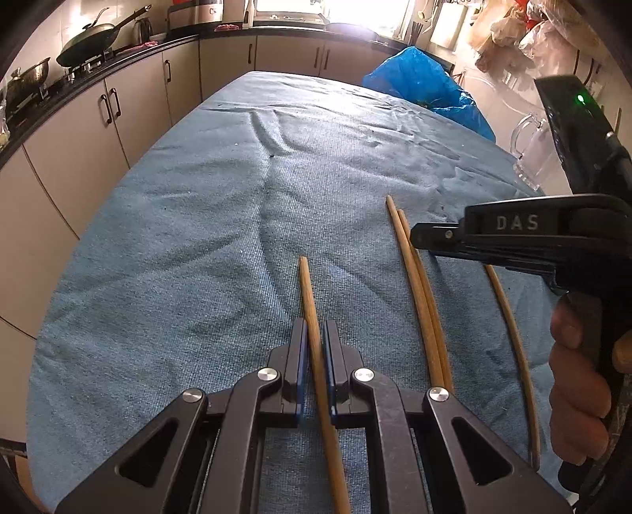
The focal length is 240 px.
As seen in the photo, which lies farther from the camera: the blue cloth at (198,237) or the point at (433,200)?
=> point at (433,200)
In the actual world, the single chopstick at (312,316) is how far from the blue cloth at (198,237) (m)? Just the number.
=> 0.090
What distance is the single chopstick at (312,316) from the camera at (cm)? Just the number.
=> 12.9
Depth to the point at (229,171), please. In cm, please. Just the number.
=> 18.6
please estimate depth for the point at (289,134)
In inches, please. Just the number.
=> 9.2
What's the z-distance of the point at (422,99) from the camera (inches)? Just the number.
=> 23.2
